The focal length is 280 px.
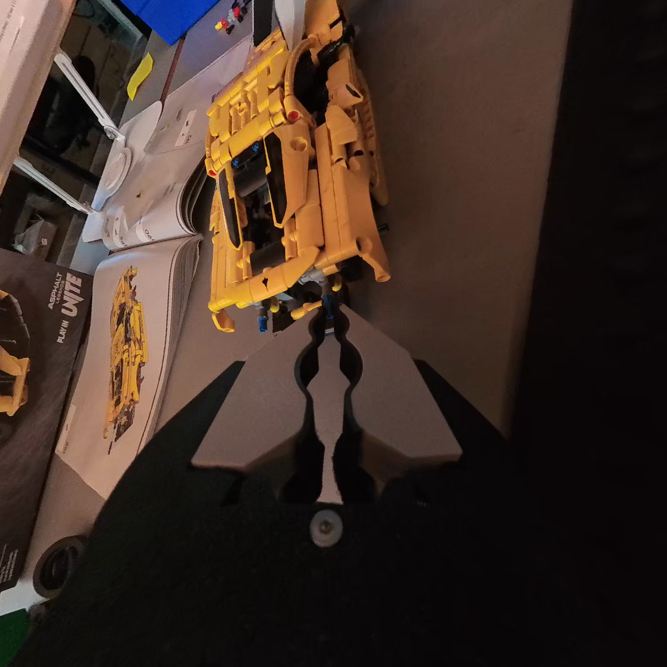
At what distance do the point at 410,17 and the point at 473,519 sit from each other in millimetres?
308

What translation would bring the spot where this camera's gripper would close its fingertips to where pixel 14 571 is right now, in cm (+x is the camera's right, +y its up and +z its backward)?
(-36.5, -28.7, -16.7)

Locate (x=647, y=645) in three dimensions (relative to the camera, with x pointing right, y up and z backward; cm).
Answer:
(8.7, -8.6, -7.7)

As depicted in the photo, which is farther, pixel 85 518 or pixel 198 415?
pixel 85 518

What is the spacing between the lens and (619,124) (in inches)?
4.26

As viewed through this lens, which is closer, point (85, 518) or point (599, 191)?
point (599, 191)

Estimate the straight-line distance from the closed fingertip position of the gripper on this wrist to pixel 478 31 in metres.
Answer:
0.195

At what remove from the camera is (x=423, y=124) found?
179 mm

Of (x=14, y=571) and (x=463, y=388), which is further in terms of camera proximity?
(x=14, y=571)

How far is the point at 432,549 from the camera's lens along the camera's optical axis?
0.155ft

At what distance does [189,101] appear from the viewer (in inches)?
14.53

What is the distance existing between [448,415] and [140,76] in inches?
30.39

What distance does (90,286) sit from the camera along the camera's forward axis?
396mm

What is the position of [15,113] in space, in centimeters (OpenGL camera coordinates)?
(-33.4, 23.2, -29.4)

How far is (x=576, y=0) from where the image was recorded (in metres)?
0.135

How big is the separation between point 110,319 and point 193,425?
34.9 cm

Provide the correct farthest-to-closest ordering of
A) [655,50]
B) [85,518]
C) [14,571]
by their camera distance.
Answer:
[14,571] > [85,518] > [655,50]

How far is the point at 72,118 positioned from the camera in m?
1.717

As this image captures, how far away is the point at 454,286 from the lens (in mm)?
147

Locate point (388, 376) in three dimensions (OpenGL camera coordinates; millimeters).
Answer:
(17, -14, -89)

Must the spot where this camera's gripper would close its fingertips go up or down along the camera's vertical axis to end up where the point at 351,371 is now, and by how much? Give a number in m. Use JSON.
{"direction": "down", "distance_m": 0.029}

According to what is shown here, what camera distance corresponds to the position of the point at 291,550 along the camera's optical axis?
0.047m

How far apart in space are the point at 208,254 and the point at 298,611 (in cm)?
28.9

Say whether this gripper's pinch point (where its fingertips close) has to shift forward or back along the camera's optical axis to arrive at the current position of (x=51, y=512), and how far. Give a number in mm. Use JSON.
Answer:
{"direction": "forward", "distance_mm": 172}

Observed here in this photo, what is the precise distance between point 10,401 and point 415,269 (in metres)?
0.471

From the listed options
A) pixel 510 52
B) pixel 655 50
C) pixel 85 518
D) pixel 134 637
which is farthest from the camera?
pixel 85 518

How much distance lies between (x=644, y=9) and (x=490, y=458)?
0.187m
